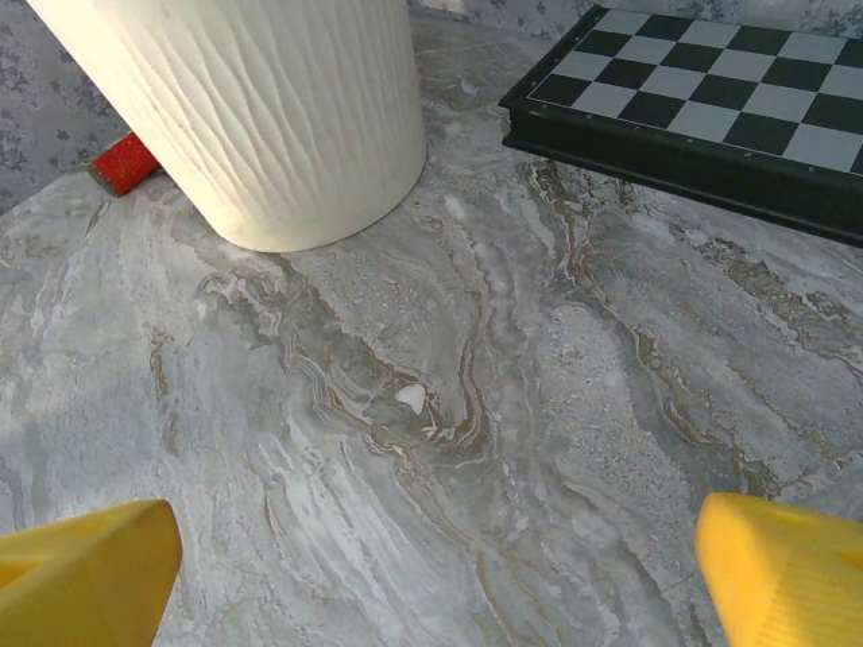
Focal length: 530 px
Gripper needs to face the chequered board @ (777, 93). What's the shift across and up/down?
right: 26.0 cm and up: 6.2 cm

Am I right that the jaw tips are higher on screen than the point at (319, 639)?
yes

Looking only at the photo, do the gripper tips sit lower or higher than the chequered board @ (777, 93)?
lower

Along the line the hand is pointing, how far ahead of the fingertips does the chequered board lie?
35.9 cm

